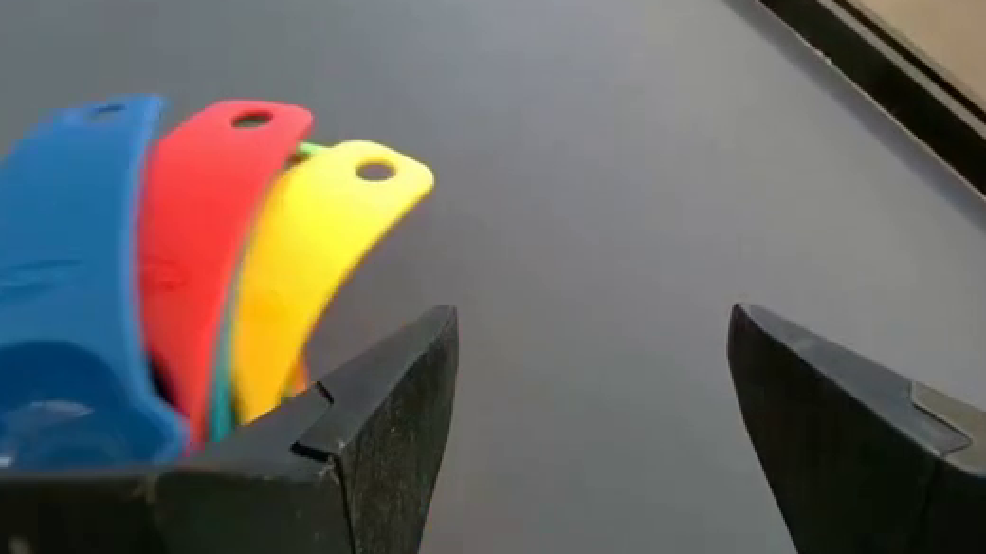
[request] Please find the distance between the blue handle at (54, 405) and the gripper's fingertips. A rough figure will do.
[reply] 9cm
